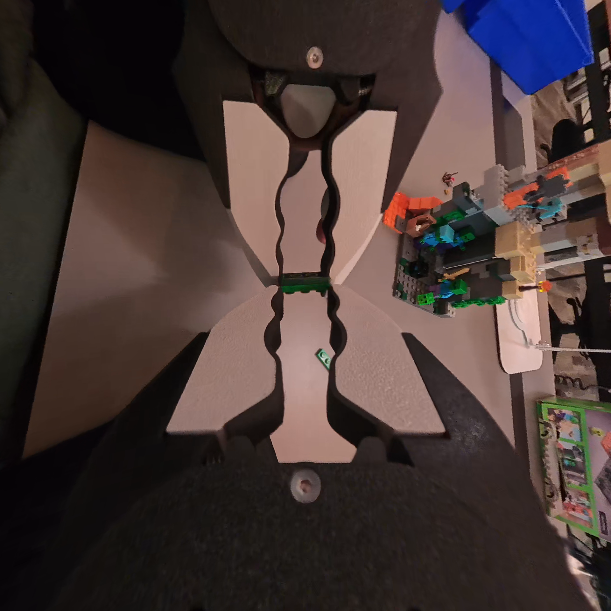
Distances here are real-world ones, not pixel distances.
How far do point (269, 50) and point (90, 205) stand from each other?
0.144 m

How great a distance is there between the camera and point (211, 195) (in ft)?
0.656

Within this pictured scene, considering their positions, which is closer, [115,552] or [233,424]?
[115,552]

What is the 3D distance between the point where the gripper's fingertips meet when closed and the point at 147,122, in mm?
156

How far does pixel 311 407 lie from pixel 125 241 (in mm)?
190

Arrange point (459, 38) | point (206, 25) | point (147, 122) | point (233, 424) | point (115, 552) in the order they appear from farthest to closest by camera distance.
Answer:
point (459, 38)
point (147, 122)
point (206, 25)
point (233, 424)
point (115, 552)

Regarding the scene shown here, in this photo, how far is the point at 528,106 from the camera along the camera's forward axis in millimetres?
595

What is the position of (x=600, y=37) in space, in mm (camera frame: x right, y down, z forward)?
(1591, -1447, 1382)

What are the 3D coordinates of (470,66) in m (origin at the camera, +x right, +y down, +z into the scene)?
(0.296, -0.427, 0.459)

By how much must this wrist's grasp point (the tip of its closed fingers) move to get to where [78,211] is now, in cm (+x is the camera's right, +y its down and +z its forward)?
(-13.9, -4.9, 1.3)

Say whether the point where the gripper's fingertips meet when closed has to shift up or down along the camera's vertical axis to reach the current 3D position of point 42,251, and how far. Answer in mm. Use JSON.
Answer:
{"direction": "up", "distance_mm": 21}

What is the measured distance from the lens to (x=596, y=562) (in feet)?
4.568

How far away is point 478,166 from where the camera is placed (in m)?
0.436

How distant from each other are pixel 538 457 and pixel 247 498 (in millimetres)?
620

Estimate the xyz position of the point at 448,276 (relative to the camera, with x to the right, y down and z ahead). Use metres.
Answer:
(0.163, -0.033, 0.291)

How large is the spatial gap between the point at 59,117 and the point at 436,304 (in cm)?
37.3

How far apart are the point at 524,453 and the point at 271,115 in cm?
58.8

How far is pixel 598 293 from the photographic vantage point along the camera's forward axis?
4.461 ft

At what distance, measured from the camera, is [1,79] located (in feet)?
0.427

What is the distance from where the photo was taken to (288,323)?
8.78 inches

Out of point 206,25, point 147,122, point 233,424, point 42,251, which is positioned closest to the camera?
point 233,424

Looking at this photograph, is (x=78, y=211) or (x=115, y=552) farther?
(x=78, y=211)

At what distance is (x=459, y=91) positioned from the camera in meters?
0.427

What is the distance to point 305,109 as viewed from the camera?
120 mm

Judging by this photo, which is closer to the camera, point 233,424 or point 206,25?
point 233,424

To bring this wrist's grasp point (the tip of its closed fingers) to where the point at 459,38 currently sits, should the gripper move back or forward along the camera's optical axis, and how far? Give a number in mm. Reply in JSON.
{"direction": "forward", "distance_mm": 302}

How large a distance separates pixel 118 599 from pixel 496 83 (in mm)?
794
